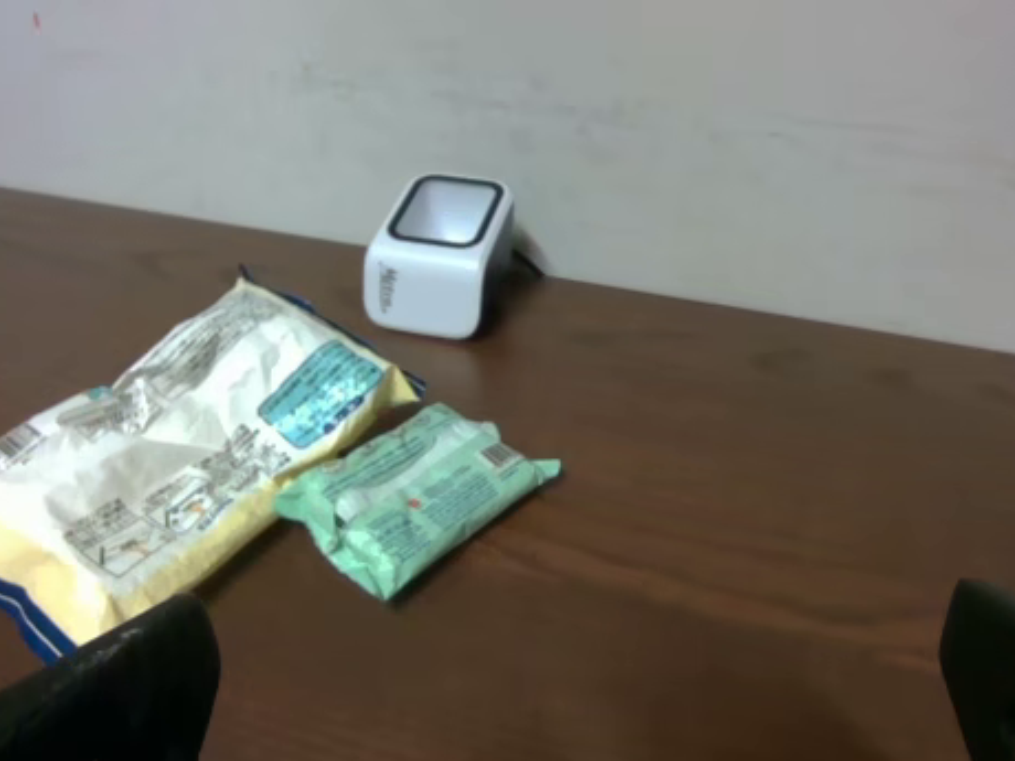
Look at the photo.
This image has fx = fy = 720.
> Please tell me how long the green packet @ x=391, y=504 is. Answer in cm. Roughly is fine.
~11 cm.
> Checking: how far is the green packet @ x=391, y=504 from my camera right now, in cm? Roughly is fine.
~32 cm.
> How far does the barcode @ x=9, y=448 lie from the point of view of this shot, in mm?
~294 mm.
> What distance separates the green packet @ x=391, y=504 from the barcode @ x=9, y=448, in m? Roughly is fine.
~0.16 m.
